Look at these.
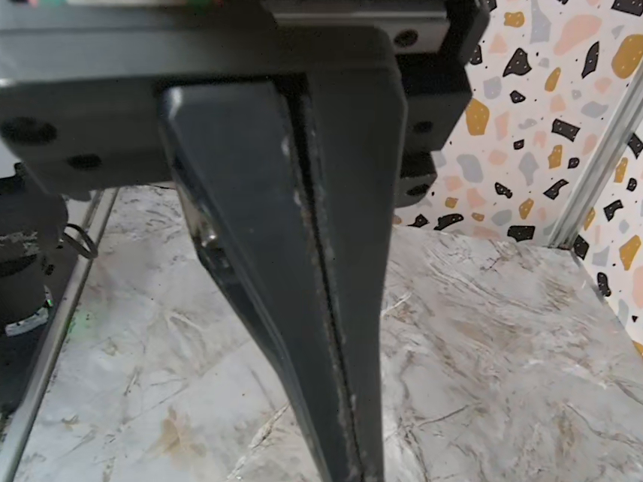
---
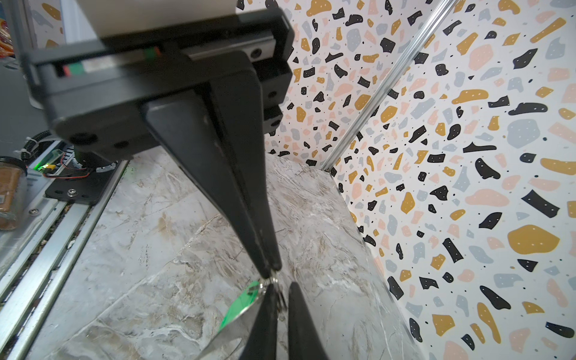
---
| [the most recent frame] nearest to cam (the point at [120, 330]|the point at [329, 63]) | The point at [120, 330]. |
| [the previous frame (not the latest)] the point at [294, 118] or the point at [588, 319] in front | The point at [294, 118]. |
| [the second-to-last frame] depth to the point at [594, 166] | 813 mm. |
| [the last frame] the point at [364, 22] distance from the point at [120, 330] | 906 mm. |
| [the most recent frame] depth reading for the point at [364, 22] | 650 mm. |
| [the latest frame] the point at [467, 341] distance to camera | 454 mm. |
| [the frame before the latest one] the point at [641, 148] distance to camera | 751 mm. |
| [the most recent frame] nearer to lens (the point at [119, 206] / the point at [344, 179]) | The point at [119, 206]. |
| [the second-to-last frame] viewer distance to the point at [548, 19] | 711 mm. |
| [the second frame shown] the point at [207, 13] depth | 82 mm. |
